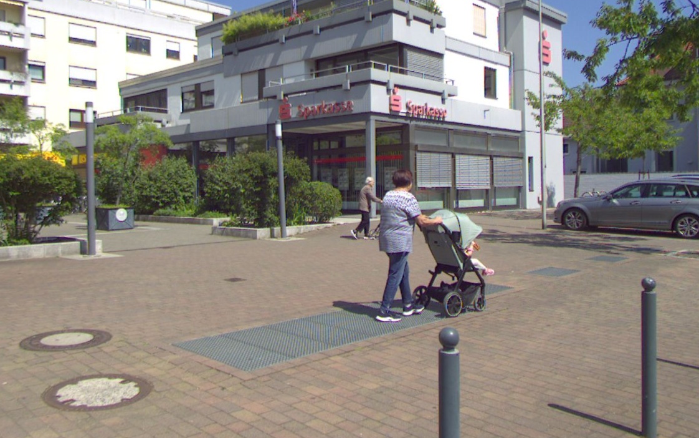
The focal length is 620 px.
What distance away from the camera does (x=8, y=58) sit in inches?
1366

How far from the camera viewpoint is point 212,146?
3019cm

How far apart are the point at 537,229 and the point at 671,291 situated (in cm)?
897

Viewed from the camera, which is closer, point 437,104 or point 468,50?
point 437,104

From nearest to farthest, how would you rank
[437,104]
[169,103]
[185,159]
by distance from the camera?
1. [437,104]
2. [185,159]
3. [169,103]

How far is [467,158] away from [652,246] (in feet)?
37.7

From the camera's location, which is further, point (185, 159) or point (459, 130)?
point (185, 159)

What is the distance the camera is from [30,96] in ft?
117

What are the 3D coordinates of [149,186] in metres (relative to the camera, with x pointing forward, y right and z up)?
(25.22, -8.41, 1.32)

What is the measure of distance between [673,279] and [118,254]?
9844mm

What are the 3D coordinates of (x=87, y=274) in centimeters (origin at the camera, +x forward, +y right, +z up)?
(903, -395, -82)

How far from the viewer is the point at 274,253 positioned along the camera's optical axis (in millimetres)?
12094

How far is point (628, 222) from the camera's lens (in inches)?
685

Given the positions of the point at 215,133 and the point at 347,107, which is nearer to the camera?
the point at 347,107

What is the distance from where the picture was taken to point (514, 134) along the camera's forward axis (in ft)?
94.0

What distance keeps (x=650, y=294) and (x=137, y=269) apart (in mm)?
7331

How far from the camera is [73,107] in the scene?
37869 mm

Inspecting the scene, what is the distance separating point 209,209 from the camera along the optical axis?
24187 millimetres

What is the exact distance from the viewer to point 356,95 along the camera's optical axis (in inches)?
826

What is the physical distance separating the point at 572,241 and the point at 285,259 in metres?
7.51

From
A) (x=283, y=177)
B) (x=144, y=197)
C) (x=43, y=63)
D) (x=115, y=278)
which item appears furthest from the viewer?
(x=43, y=63)

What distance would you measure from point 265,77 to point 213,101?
3.72 m

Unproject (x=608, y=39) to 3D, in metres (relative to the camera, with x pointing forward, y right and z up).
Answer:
(13.11, 5.29, 3.55)
